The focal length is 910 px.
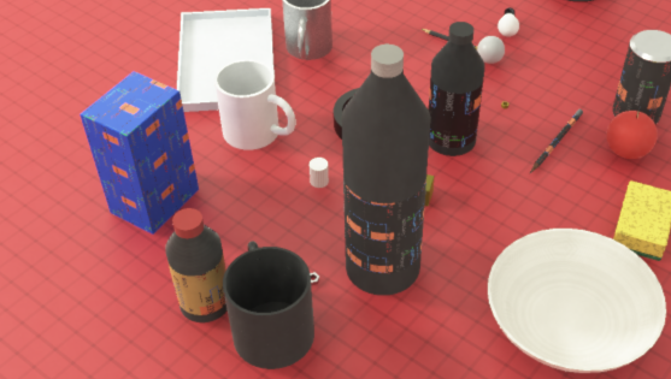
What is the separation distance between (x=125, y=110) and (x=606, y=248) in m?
0.56

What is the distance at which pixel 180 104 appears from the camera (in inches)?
41.32

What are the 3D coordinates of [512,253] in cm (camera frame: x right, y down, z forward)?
(20.1, 7.3, 102.1)

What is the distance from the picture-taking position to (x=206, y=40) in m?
1.37

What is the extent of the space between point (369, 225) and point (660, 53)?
18.49 inches

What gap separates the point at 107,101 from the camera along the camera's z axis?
102.8 cm

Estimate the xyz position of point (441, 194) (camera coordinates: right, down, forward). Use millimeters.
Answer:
(134, 6, 1141)

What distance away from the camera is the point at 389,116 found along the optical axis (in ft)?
2.81

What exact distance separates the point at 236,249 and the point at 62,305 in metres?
0.20

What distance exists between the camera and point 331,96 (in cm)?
127.6

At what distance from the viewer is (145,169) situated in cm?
104.0

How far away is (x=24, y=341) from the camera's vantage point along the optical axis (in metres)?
1.00

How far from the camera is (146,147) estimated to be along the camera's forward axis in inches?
40.40

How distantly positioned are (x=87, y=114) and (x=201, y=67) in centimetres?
33.1

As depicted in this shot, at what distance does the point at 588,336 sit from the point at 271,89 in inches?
19.47

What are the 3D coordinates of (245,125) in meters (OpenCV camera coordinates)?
(-0.116, -0.082, 1.174)

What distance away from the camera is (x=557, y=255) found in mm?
1040
